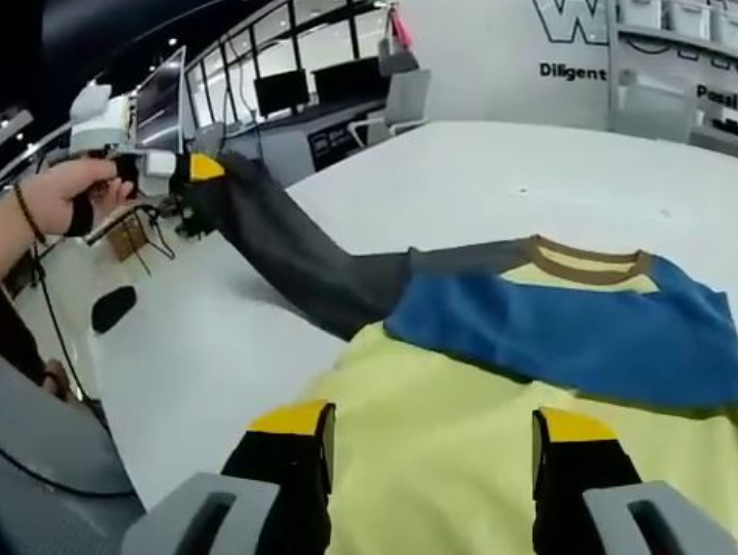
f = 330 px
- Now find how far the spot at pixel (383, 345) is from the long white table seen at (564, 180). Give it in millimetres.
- 432 millimetres
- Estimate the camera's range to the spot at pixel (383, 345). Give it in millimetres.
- 260 millimetres
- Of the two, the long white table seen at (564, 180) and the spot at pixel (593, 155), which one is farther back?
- The spot at pixel (593, 155)
